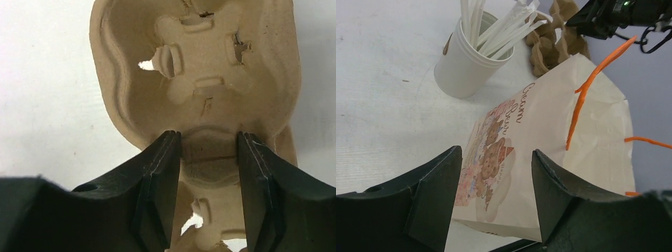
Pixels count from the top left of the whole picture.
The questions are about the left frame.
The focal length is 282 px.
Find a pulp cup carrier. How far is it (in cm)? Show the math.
Location: (126, 11)
Opposite edges: (112, 121), (300, 74)
Size in pixels = √((300 - 112)² + (121 - 74)²) = 194 px
Actual size ≈ 10.7 cm
Distance from the camera = focal length × actual size / size in pixels = 282 × 10.7 / 194 = 15.6 cm
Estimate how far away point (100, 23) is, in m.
0.151
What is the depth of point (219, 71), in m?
0.182
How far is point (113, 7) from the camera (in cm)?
15.2
